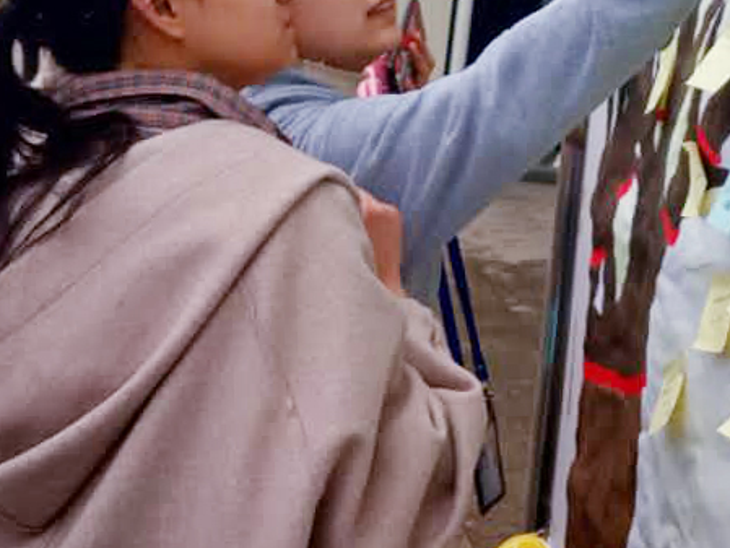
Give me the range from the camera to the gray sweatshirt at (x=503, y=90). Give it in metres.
Roughly 1.60 m.
